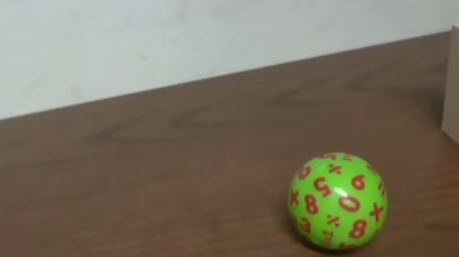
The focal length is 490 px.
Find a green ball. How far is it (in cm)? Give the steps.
Location: (338, 191)
Edges: (288, 201), (387, 201)
Size in the image = 387 − 288 = 99 px
Physical size ≈ 6.3 cm
Depth = focal length × physical size / size in the image = 490 × 6.3 / 99 = 31.2 cm
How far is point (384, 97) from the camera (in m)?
0.528
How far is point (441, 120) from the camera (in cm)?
47.4
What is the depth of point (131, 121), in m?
0.550
